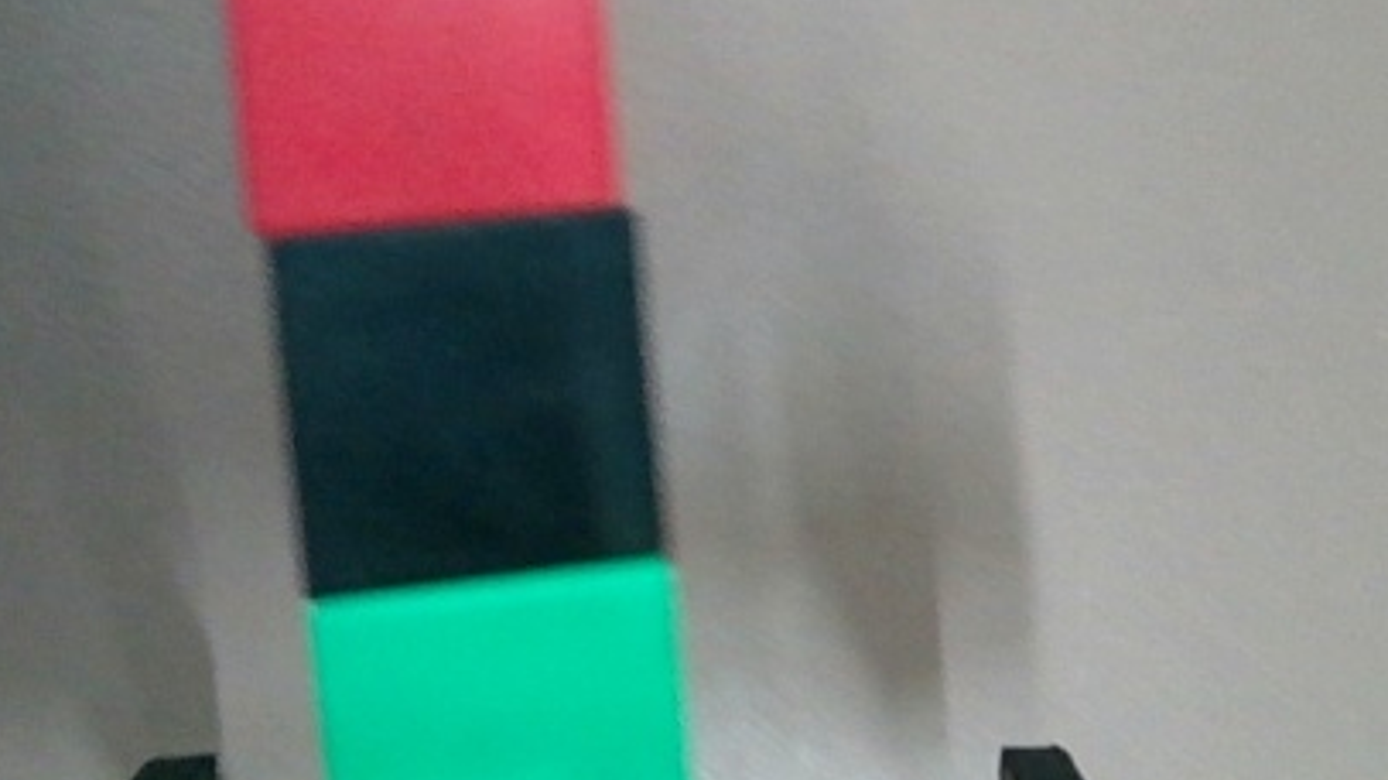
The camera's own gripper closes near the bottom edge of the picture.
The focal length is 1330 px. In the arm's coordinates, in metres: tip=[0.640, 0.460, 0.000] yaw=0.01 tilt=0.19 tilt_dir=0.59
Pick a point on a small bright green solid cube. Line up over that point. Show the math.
Small bright green solid cube: pixel (504, 713)
Going straight down, the gripper lands at: (612, 774)
Offset right in the image: about -0.014 m
Offset up in the image: about 0.020 m
Image right, in the arm's axes = (cos(yaw), sin(yaw)) = (cos(0.01), sin(0.01)) = (1.000, 0.010)
Image up, in the arm's axes = (-sin(yaw), cos(yaw)) = (-0.010, 1.000)
Move = offset right * image right + offset up * image up = -0.014 * (1.000, 0.010) + 0.020 * (-0.010, 1.000) = (-0.014, 0.020) m
New position = tip + move = (0.640, 0.460) + (-0.014, 0.020) = (0.626, 0.480) m
Length of the move = sqrt((-0.014)^2 + 0.020^2) = 0.024 m
Lined up already (within 0.02 m)? 0.024 >= 0.02, so no
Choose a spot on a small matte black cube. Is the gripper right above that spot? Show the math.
Small matte black cube: pixel (466, 364)
Going straight down, the gripper lands at: (612, 774)
Offset right in the image: about -0.016 m
Offset up in the image: about 0.053 m
Image right, in the arm's axes = (cos(yaw), sin(yaw)) = (cos(0.01), sin(0.01)) = (1.000, 0.010)
Image up, in the arm's axes = (-sin(yaw), cos(yaw)) = (-0.010, 1.000)
Move = offset right * image right + offset up * image up = -0.016 * (1.000, 0.010) + 0.053 * (-0.010, 1.000) = (-0.017, 0.053) m
New position = tip + move = (0.640, 0.460) + (-0.017, 0.053) = (0.623, 0.513) m
Length of the move = sqrt((-0.017)^2 + 0.053^2) = 0.056 m
Lined up (within 0.02 m)? 0.056 >= 0.02, so no
